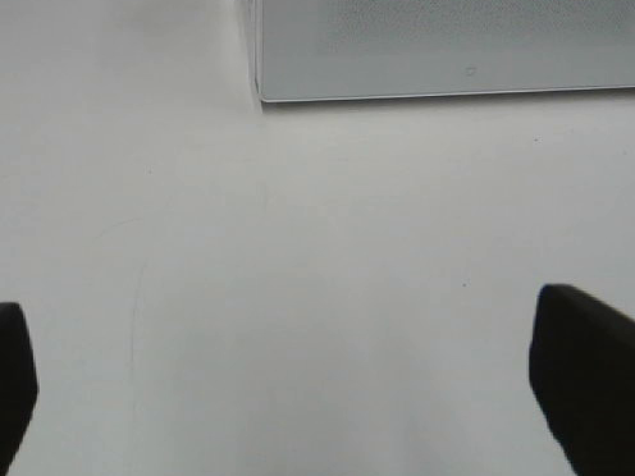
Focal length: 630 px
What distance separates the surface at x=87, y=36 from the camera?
Maybe 59.7 cm.
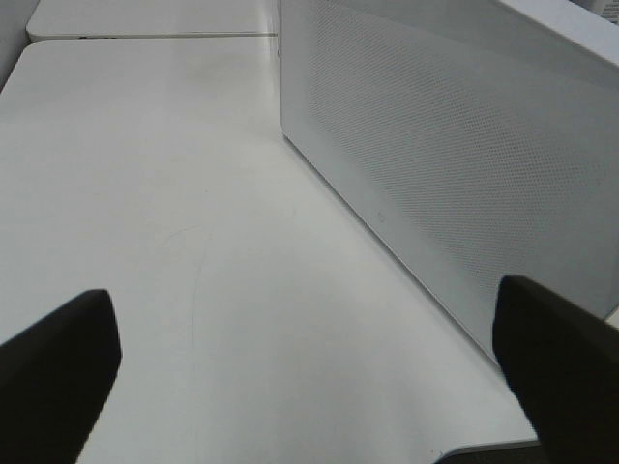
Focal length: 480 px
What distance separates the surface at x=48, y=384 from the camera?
Maybe 9.2 cm.
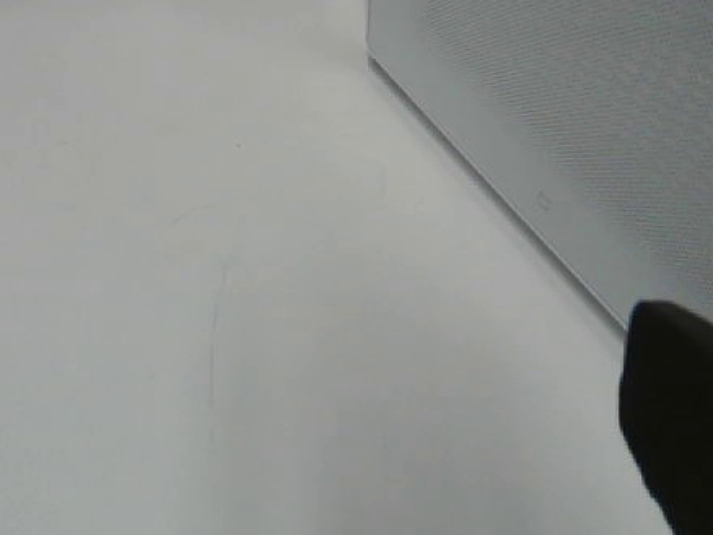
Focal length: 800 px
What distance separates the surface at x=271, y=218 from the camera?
Maybe 44.7 cm.
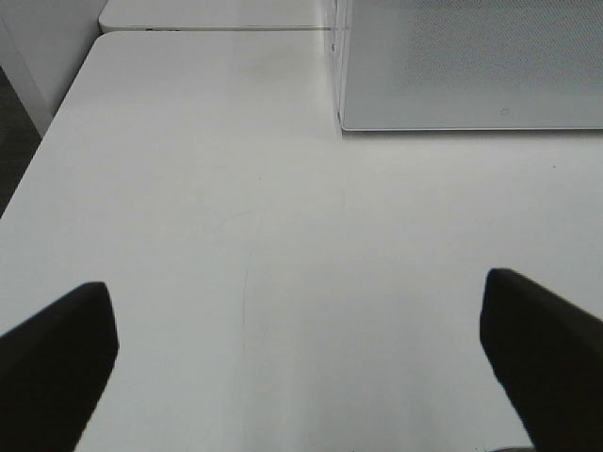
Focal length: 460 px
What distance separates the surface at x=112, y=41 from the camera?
Maybe 67.7 cm.
